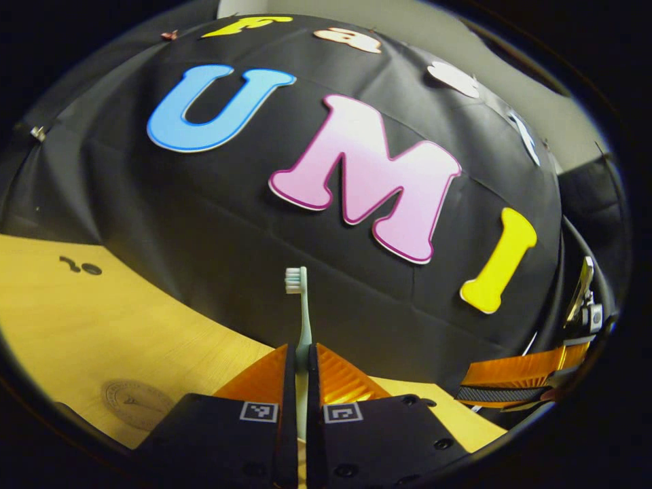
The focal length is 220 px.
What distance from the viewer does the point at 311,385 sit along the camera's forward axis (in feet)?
0.269

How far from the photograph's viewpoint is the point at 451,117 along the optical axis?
432 millimetres

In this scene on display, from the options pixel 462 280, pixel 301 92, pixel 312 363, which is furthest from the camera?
pixel 462 280

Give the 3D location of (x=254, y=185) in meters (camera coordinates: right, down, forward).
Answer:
(-0.130, -0.126, 0.373)

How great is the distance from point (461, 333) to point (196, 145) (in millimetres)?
801

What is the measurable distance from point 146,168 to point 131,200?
9.7cm

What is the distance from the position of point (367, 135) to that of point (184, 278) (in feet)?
1.740

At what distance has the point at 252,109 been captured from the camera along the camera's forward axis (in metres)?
0.351

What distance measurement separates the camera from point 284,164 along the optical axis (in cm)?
37.3

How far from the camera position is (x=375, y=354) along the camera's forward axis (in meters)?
0.434

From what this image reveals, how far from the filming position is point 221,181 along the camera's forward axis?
0.367 m

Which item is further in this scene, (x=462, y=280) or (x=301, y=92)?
(x=462, y=280)

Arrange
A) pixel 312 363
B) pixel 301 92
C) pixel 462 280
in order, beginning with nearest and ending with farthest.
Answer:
pixel 312 363 → pixel 301 92 → pixel 462 280

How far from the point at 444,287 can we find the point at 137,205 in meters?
0.746

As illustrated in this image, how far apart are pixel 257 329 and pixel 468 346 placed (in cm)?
57.6

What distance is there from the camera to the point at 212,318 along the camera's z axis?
430 millimetres

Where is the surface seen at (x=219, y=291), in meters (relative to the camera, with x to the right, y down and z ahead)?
(-0.225, 0.114, 0.413)

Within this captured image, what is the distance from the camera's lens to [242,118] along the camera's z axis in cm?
35.1

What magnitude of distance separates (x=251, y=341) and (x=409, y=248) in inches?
16.17

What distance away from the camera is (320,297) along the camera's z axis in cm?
40.4

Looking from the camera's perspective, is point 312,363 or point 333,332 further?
point 333,332

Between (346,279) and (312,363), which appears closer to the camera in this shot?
(312,363)

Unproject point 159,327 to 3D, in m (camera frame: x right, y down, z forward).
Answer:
(-0.295, 0.170, 0.277)
